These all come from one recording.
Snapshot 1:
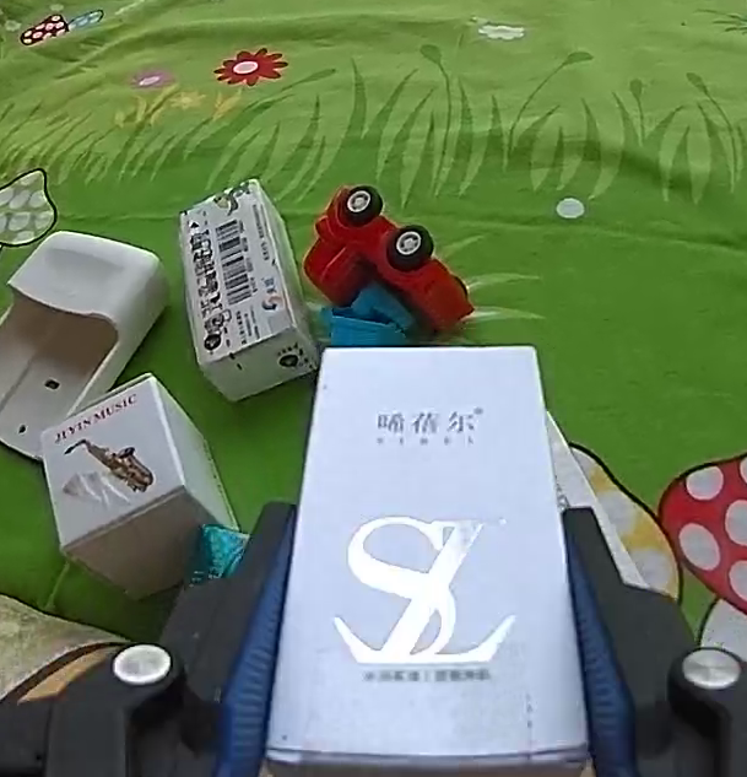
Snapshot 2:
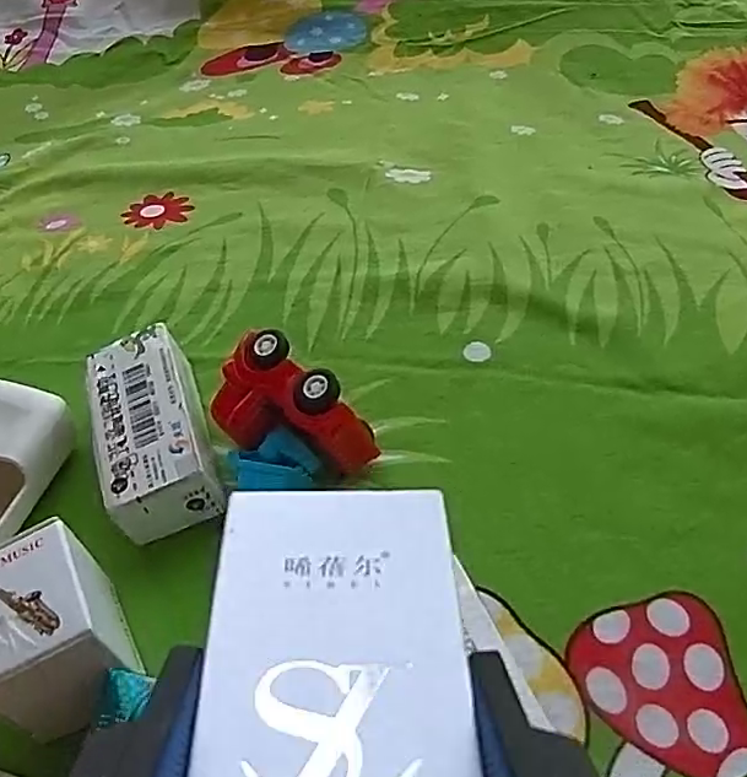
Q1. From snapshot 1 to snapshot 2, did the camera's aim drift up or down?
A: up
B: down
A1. A

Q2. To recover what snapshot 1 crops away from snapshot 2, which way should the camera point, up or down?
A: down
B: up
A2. B

